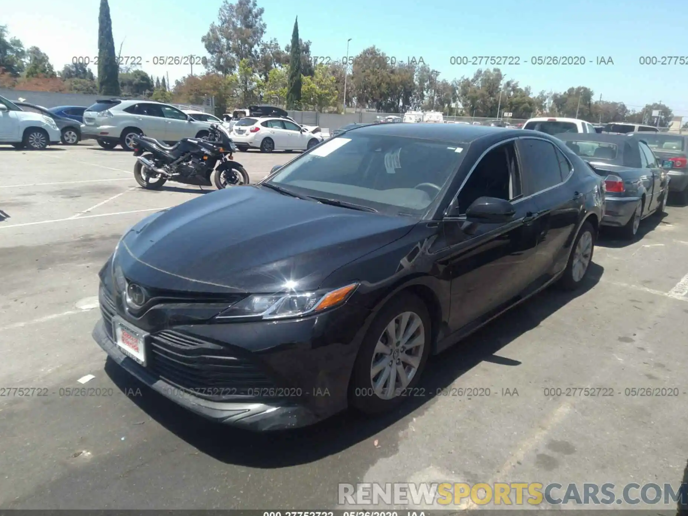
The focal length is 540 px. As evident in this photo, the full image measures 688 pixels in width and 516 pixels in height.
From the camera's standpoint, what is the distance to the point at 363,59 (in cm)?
7127

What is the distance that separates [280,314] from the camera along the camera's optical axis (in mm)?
2724

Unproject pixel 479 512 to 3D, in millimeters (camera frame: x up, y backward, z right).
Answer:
(-1255, -2681, 670)

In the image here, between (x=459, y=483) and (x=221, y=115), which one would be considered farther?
(x=221, y=115)

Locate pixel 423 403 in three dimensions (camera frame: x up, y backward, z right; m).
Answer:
(-0.95, -3.57, 0.52)

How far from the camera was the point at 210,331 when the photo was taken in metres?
2.72

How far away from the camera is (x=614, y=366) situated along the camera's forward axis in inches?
168

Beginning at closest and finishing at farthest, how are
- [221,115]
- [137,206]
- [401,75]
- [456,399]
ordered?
[456,399], [137,206], [221,115], [401,75]

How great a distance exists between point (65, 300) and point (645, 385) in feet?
16.2

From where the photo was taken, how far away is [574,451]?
10.4ft

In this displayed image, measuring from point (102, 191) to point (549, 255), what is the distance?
887cm

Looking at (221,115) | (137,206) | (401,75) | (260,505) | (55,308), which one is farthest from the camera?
(401,75)

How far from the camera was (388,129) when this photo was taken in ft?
15.4

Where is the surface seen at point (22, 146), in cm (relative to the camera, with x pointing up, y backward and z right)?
(363, -1771, -1045)

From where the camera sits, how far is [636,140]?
30.2ft

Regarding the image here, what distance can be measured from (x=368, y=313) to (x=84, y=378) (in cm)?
207

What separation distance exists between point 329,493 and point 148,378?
115 cm

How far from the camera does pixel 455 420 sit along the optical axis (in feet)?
11.2

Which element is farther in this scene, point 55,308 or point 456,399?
point 55,308

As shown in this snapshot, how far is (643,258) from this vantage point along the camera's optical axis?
7.66m

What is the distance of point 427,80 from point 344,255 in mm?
76885

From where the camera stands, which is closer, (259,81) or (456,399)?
(456,399)

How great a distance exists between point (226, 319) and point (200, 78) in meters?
56.5
